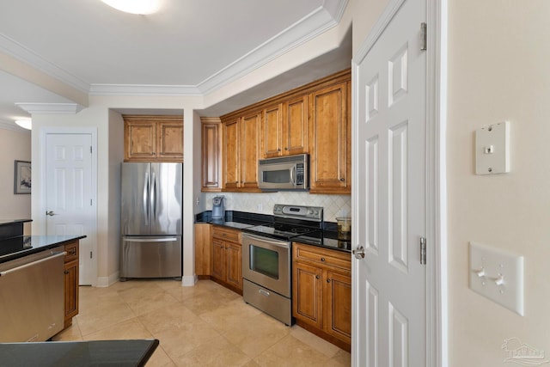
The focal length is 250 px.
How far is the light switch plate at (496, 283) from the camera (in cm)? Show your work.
Endpoints: (469, 242), (522, 315)
Physical size ≈ 19.7 cm
Size in pixels = √((522 - 469)² + (315 - 242)²) = 90 px
Depth = focal length × physical size / size in pixels = 250 × 19.7 / 90 = 54.7 cm
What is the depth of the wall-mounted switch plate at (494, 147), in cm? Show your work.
Endpoints: (493, 123), (493, 174)
Physical size ≈ 11.2 cm
Size in pixels = 174 - 123 = 51 px
Depth = focal length × physical size / size in pixels = 250 × 11.2 / 51 = 54.9 cm
